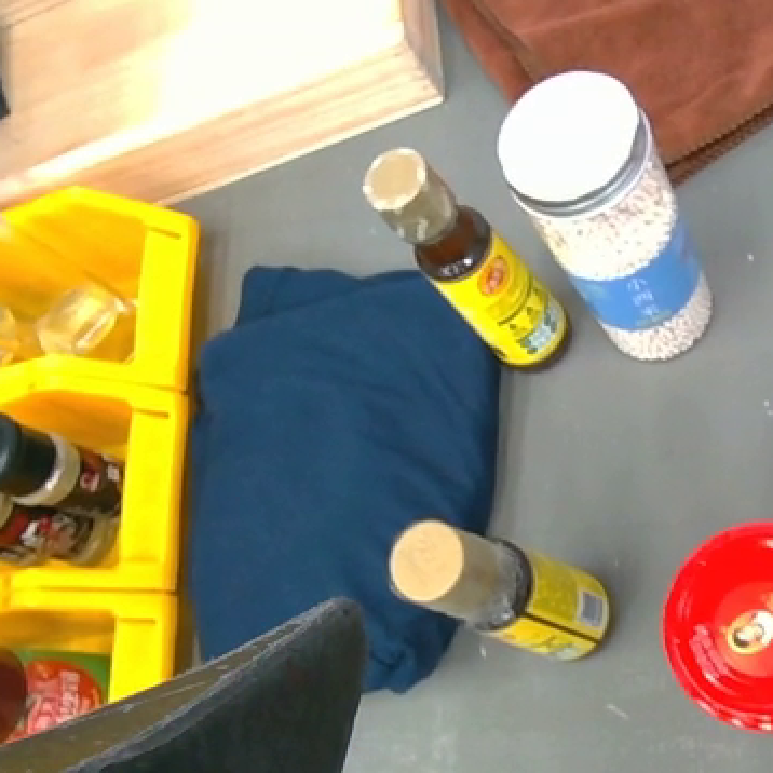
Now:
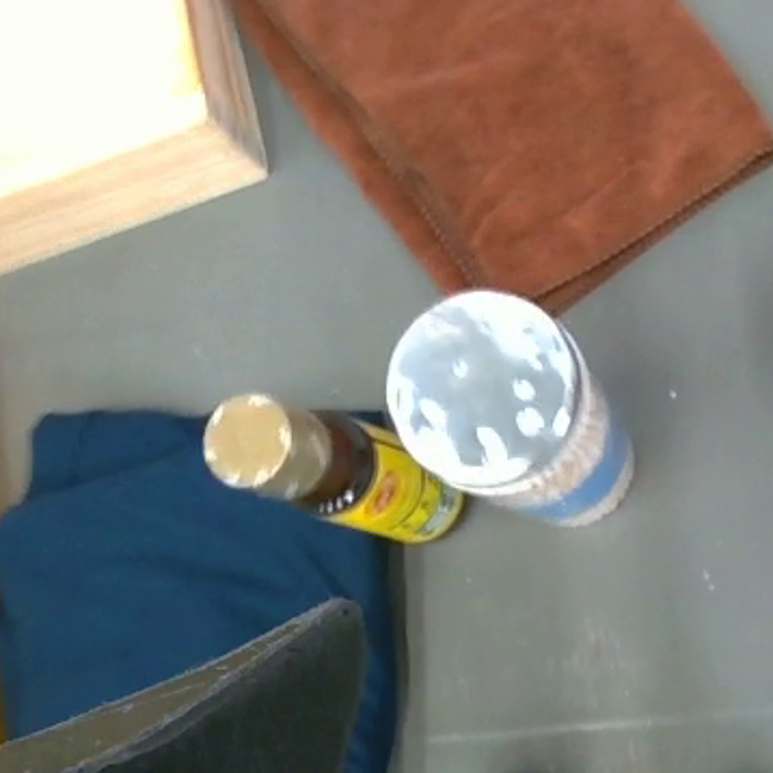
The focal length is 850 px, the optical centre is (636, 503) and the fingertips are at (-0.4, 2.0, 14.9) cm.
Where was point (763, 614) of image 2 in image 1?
out of view
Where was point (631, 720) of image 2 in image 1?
[686, 526]
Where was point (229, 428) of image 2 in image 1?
[384, 171]
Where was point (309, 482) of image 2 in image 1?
[435, 228]
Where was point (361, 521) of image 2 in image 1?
[475, 301]
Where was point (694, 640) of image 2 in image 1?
[749, 459]
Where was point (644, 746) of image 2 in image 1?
[696, 548]
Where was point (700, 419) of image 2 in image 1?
out of view
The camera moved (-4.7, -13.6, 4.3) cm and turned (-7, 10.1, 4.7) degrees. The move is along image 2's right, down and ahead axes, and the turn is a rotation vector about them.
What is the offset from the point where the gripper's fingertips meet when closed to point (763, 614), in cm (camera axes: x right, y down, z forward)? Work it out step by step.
Same point in image 1: out of view, so can't triangulate
Estimated depth ~ 37.4 cm
Right of the camera = (x - centre x) * depth / focal length = (763 - 636) * 37.4 / 850 = 5.6 cm
Down from the camera = (y - centre y) * depth / focal length = (614 - 503) * 37.4 / 850 = 4.9 cm
Offset = (right, down, depth) - fingertips = (5.6, 4.9, 37.4) - (-0.4, 2.0, 14.9) = (6.0, 2.9, 22.5) cm
If I closed now, would that point be between the fingertips? no
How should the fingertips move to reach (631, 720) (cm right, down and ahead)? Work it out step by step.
Same point in image 1: (686, 526)
Lens distortion: small
With the camera's turn undone = (686, 526) rotated by (7, -10.1, -4.7) degrees = (533, 424)
Parallax in y = 424 - 720 = -296 px
Pixels from centre = 424 - 503 = -79 px
Depth = (focal length * move down - pixels from centre * move ahead) / parallax = (850 * (-13.6) - (-79) * 4.3) / (-296) = (-11560 - (-339.7)) / (-296) = -11220.3 / (-296) = 37.9 cm
Right of the camera = (x - centre x) * depth / focal length = (631 - 636) * 37.9 / 850 = -0.2 cm
Down from the camera = (y - centre y) * depth / focal length = (720 - 503) * 37.9 / 850 = 9.7 cm
Offset = (right, down, depth) - fingertips = (-0.2, 9.7, 37.9) - (-0.4, 2.0, 14.9) = (0.2, 7.7, 23.0) cm
If I closed now, would that point be between the fingertips? no
